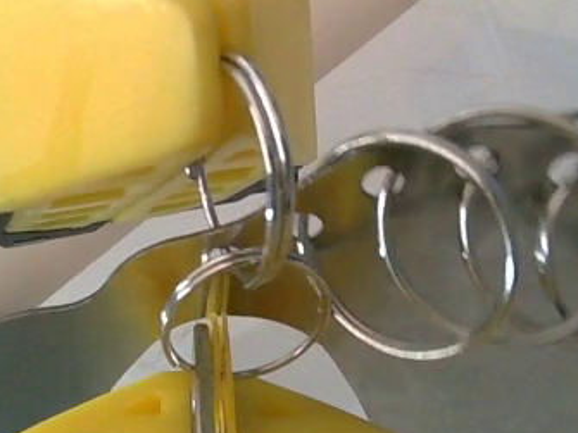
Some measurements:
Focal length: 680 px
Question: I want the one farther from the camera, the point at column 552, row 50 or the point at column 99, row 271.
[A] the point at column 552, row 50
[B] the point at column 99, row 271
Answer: [B]

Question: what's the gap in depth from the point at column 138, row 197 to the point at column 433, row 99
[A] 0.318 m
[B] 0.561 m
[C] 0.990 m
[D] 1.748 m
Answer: [B]

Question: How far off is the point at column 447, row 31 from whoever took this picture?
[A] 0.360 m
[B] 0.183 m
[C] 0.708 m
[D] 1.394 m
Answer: [C]

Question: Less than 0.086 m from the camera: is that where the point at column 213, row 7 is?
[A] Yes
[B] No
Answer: [A]

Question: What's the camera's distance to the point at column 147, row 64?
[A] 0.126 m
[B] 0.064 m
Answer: [B]

